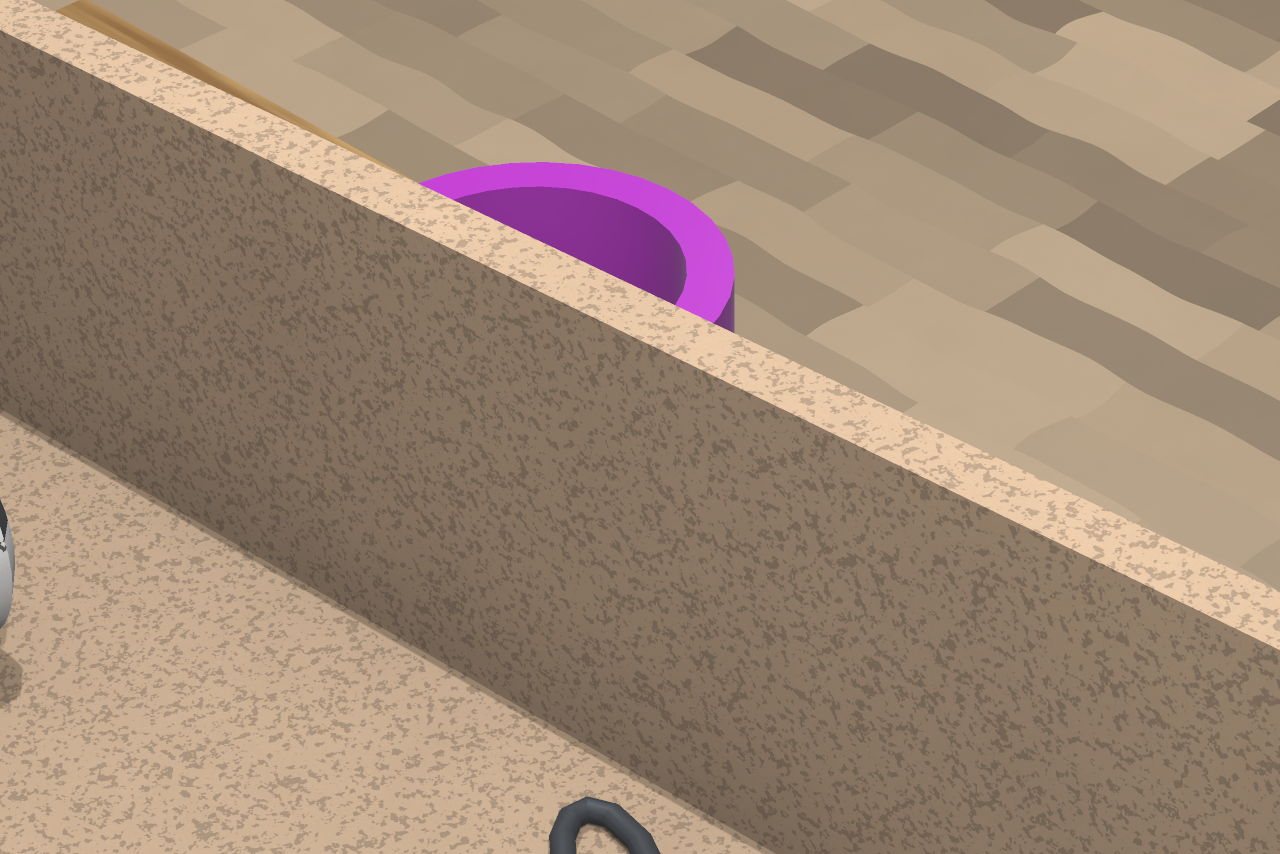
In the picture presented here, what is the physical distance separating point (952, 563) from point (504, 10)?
162.2 centimetres

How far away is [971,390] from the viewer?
1885 mm

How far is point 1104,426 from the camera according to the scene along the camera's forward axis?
1.857m

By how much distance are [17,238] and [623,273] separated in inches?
5.95

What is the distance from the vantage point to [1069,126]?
2.104 metres

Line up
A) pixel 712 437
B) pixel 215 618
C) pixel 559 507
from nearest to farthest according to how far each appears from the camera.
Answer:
1. pixel 712 437
2. pixel 559 507
3. pixel 215 618

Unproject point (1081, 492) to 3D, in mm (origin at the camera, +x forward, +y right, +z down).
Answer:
(1811, 233, 35)

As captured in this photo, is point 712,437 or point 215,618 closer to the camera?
point 712,437

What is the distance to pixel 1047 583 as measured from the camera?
0.627m

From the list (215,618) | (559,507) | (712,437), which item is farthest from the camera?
(215,618)

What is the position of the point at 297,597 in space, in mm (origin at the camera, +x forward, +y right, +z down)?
(795, -80, 40)

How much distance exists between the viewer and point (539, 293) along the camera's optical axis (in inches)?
27.08

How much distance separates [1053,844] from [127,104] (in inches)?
10.33

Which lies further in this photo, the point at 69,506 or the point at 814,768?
the point at 69,506

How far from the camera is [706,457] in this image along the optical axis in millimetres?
677

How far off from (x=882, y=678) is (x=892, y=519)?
4.0cm

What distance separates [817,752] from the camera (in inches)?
27.48

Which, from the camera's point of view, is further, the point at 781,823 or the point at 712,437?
the point at 781,823

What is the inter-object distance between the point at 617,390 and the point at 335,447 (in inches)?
3.98

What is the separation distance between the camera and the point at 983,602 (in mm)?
642

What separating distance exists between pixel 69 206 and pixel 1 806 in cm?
14.2

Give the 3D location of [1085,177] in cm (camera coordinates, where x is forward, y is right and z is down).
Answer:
(205.8, 26.8, -15.0)

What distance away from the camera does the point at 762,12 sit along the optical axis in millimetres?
2223
